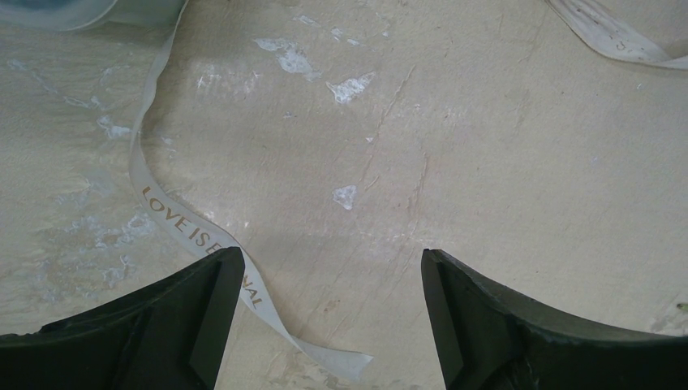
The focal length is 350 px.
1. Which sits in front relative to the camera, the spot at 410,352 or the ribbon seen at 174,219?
the ribbon seen at 174,219
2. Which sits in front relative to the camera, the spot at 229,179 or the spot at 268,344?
the spot at 229,179
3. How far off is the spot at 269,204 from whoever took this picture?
That's 233 mm.
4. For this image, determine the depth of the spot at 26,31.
About 184 mm.
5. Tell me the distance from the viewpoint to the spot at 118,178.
214 mm from the camera.
